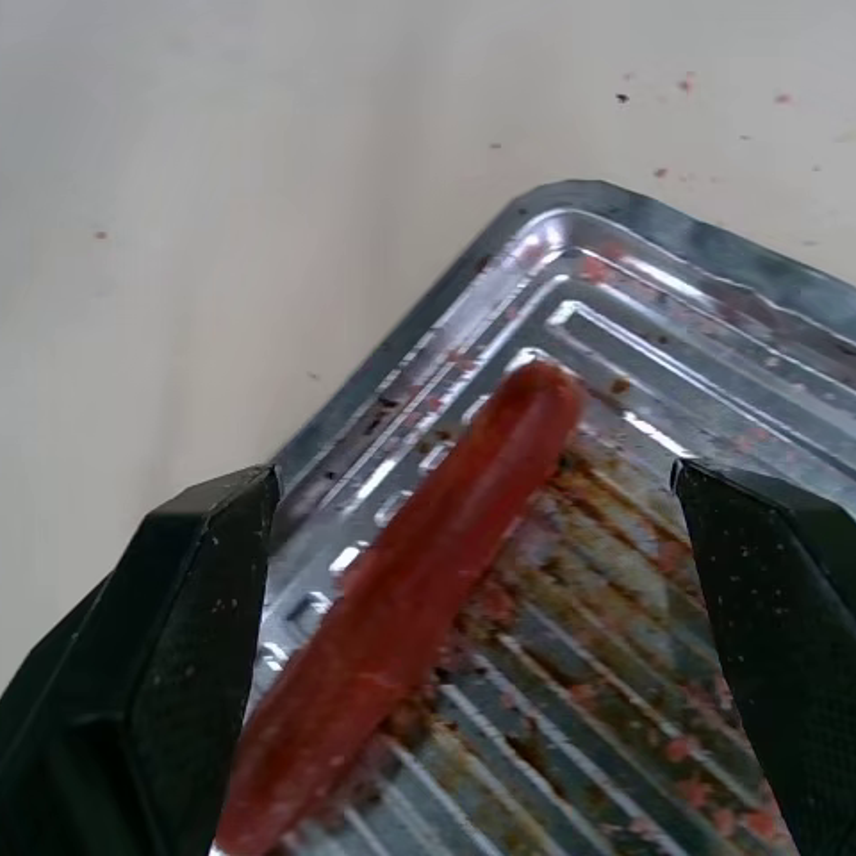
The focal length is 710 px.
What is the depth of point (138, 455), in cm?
18.1
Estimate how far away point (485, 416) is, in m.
0.14
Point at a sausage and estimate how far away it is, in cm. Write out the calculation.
Position in the image: (405, 580)
Endpoints: (344, 578), (444, 644)
Size in the image = √((444 - 344)² + (644 - 578)²) = 120 px
Real size ≈ 2.3 cm
Depth = focal length · real size / size in the image = 710 · 2.3 / 120 = 13.6 cm
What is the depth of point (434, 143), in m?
0.20
